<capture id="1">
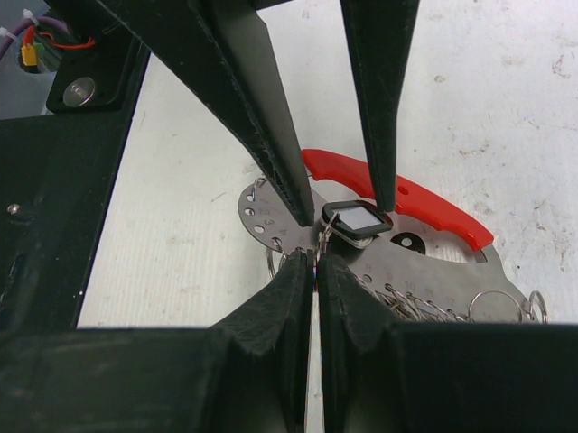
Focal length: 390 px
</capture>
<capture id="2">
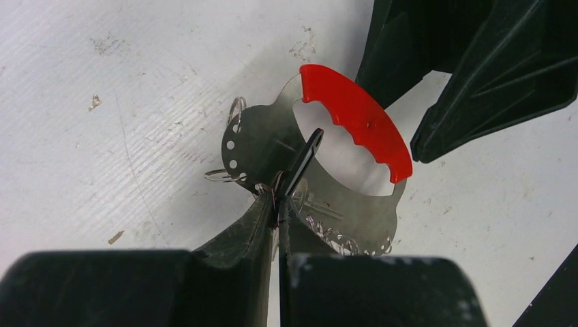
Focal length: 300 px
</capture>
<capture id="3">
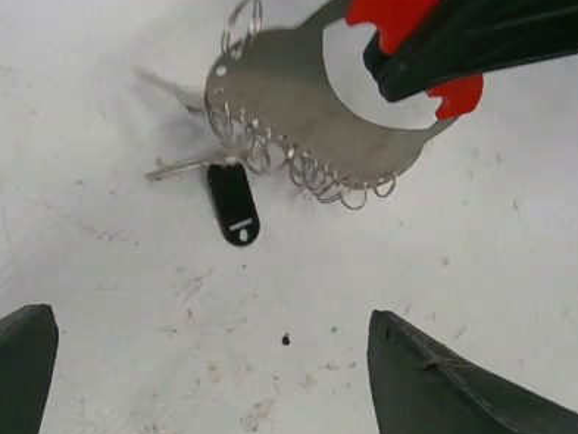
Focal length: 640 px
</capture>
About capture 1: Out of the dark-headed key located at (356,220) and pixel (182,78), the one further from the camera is the dark-headed key located at (356,220).
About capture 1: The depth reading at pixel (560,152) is 0.221 meters.
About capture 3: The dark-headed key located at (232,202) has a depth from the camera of 0.336 meters.
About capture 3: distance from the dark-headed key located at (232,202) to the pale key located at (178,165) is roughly 0.034 meters
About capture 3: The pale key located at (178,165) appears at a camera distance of 0.330 meters.
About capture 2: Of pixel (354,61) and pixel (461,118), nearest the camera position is pixel (461,118).
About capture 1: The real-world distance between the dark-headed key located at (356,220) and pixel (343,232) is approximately 0.013 meters.
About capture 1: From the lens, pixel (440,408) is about 0.029 meters away.
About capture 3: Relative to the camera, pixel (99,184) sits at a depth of 0.307 meters.
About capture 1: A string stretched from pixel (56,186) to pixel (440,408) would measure 0.347 meters.
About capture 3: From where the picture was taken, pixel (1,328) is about 0.119 meters away.
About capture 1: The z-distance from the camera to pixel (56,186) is 0.317 meters.
